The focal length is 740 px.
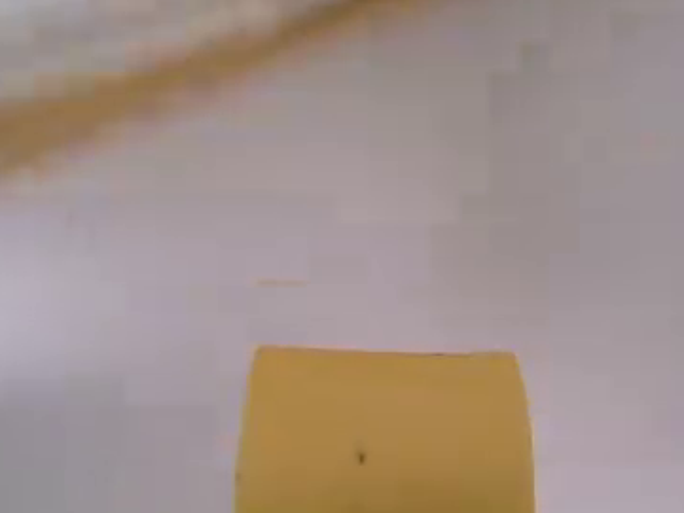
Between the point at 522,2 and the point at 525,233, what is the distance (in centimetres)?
5.5

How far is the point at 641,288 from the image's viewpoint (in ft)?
0.604

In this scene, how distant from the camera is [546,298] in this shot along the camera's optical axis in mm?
189

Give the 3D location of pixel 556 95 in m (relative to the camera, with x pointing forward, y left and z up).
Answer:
(0.181, -0.052, 0.039)

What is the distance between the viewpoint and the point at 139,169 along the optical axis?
0.205 m

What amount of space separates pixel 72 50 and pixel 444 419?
0.144 m

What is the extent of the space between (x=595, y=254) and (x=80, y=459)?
16.2cm

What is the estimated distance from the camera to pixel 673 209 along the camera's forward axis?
0.588 feet

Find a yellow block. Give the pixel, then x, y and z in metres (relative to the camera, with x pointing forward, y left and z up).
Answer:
(385, 466), at (0.081, -0.005, -0.024)

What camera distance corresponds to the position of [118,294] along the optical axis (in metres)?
0.212

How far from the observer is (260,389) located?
9.0 cm

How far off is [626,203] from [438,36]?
0.062 metres

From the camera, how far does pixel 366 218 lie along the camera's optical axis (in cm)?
19.5

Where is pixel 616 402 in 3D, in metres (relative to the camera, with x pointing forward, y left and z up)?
(0.190, -0.073, -0.039)

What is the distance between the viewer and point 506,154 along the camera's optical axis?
0.607ft

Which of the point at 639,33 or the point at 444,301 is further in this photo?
the point at 444,301
